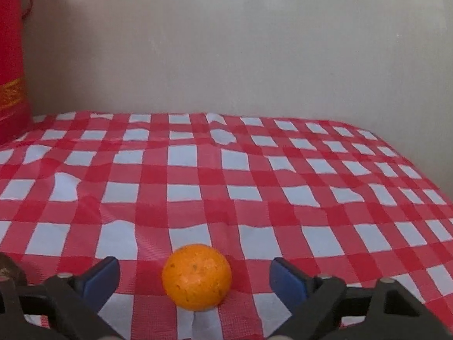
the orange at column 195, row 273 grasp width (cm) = 3.8
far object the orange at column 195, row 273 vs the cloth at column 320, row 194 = cloth
